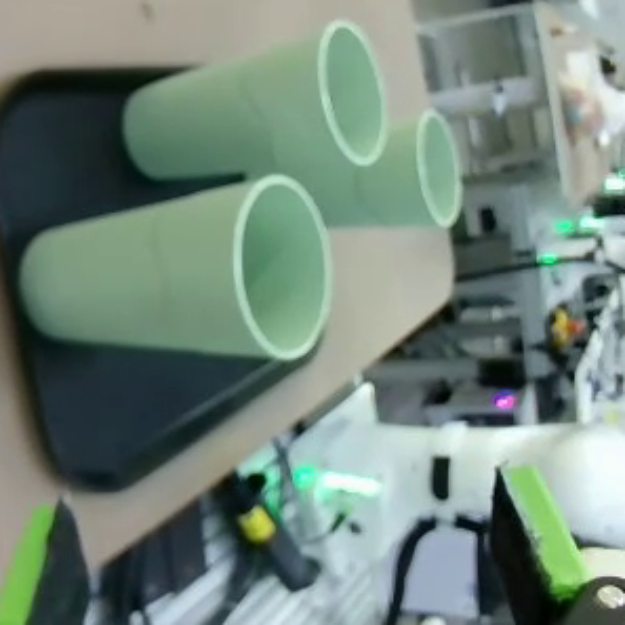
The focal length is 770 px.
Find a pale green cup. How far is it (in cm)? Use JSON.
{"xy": [222, 270], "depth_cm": 33.7}
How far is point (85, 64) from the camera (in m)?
0.494
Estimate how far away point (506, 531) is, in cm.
12.1
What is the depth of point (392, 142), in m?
0.547
